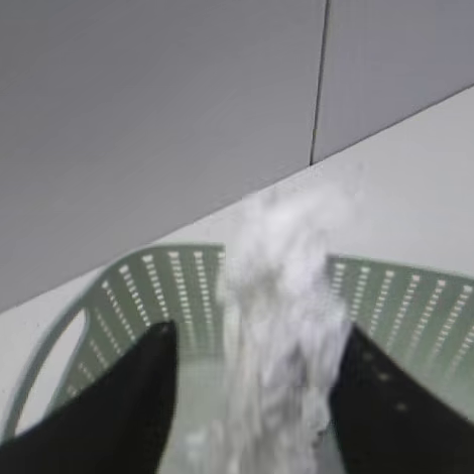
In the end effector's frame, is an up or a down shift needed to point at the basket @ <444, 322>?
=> Down.
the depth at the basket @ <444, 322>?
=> 9.0 inches.
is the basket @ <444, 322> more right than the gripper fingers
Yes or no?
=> Yes.
